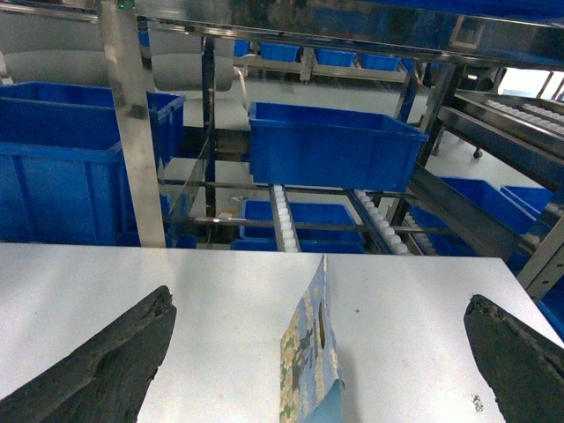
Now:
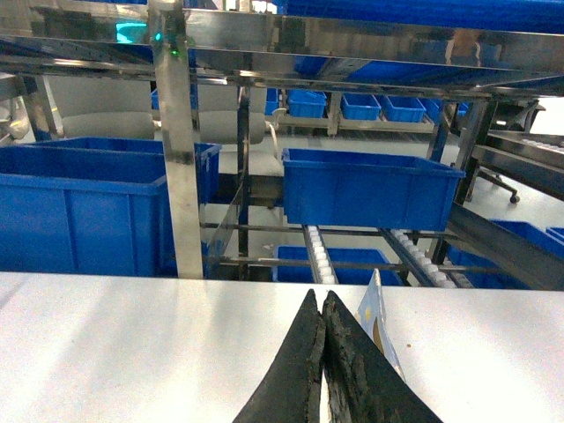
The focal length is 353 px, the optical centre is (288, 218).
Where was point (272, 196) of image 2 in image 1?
[240, 151]
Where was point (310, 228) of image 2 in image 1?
[276, 188]
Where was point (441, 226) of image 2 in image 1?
[403, 187]
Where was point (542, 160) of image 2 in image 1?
[501, 127]
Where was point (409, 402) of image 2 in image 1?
on the gripper
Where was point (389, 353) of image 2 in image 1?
[327, 336]
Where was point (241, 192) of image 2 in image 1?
[208, 146]
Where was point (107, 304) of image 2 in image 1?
[69, 274]
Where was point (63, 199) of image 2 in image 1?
[12, 166]
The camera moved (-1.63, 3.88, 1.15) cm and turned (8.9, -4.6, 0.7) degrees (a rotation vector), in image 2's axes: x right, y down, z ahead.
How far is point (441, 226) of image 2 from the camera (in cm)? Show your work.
In image 1: (403, 187)
Lens distortion: small
Corrected for the turn = (403, 187) rotated by (-8.9, 4.6, -0.7) degrees = (435, 240)
Parallax in y = 240 - 226 = 14 px
Pixels from centre = 240 - 218 = 22 px
Depth = (focal length * move down - pixels from centre * move ahead) / parallax = (353 * 3.88 - 22 * 1.15) / 14 = (1369.64 - 25.3) / 14 = 1344.34 / 14 = 96.0 cm
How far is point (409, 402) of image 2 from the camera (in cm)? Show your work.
In image 1: it moves with the camera, so can't triangulate
Depth ≈ 6.3 cm
